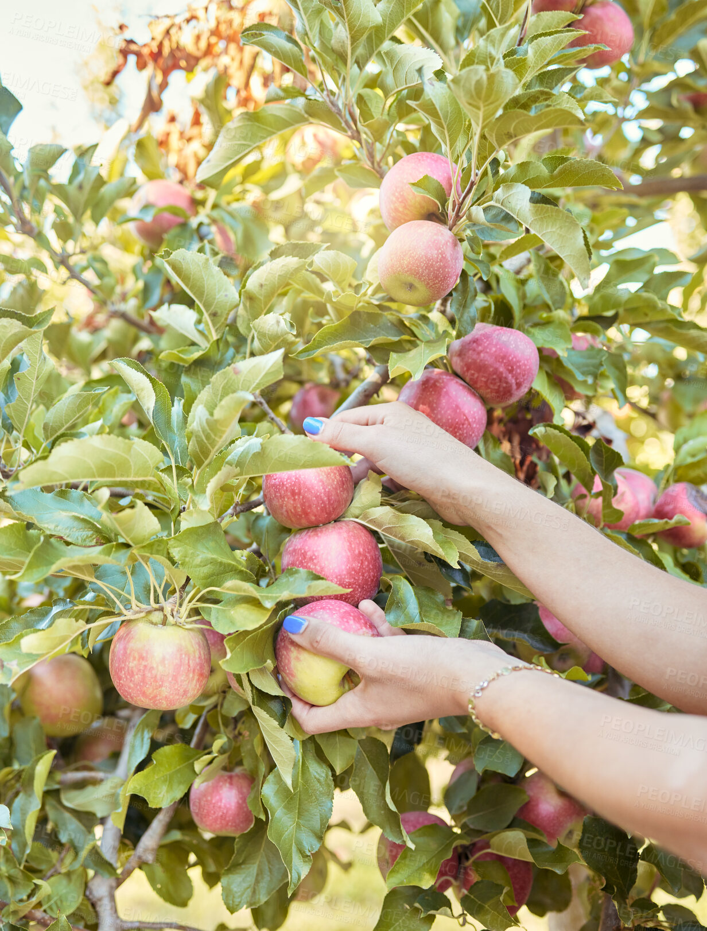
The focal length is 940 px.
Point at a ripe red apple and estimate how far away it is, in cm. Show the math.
Pixel: (314, 666)
Endpoints: (299, 695), (345, 601)
Apparent span = √((345 - 299)² + (695 - 601)²) = 105 px
Physical span ≈ 7.7 cm
Depth = focal length · physical span / apparent span = 940 · 7.7 / 105 = 68.9 cm
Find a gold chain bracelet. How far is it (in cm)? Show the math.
Pixel: (493, 679)
Endpoints: (470, 715), (533, 663)
Apparent span = √((533 - 470)² + (715 - 663)²) = 82 px
Physical span ≈ 5.5 cm
Depth = focal length · physical span / apparent span = 940 · 5.5 / 82 = 63.0 cm
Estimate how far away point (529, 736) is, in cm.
59.2
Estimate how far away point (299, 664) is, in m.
0.678
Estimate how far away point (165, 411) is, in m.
0.711
